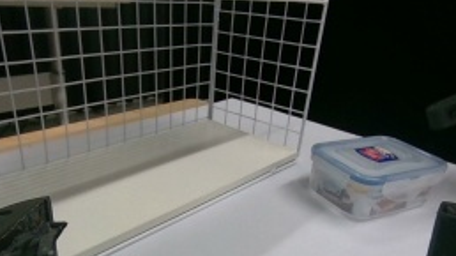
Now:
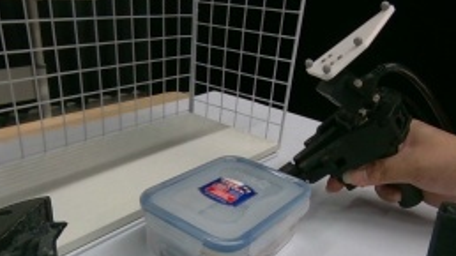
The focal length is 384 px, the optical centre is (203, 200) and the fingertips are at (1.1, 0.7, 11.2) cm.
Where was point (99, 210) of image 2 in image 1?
[122, 215]
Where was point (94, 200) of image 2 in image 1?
[116, 205]
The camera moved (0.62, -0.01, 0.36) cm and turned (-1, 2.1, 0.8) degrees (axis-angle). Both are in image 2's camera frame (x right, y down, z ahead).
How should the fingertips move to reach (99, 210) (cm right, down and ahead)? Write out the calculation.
In image 1: (122, 215)
Lens distortion: small
With the camera's turn undone = (122, 215) rotated by (1, -2.1, -0.8) degrees = (107, 210)
Shift in x = 107 − 99 = 8 px, too small to triangulate
Depth ≈ 32.4 cm
Right of the camera = (x − centre x) × depth / focal length = (99 − 203) × 32.4 / 384 = -8.8 cm
Down from the camera = (y − centre y) × depth / focal length = (210 − 200) × 32.4 / 384 = 0.8 cm
Offset = (right, down, depth) − fingertips = (-8.8, 0.8, 32.4) − (1.1, 0.7, 11.2) = (-9.9, 0.1, 21.2) cm
Between the fingers? no
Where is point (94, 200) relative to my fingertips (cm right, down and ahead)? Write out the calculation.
In image 1: (116, 205)
Lens distortion: small
With the camera's turn undone = (116, 205) rotated by (1, -2.1, -0.8) degrees = (101, 200)
Shift in x = 101 − 94 = 7 px, too small to triangulate
Depth ≈ 33.8 cm
Right of the camera = (x − centre x) × depth / focal length = (94 − 203) × 33.8 / 384 = -9.6 cm
Down from the camera = (y − centre y) × depth / focal length = (200 − 200) × 33.8 / 384 = 0.0 cm
Offset = (right, down, depth) − fingertips = (-9.6, 0.0, 33.8) − (1.1, 0.7, 11.2) = (-10.7, -0.7, 22.6) cm
Between the fingers? no
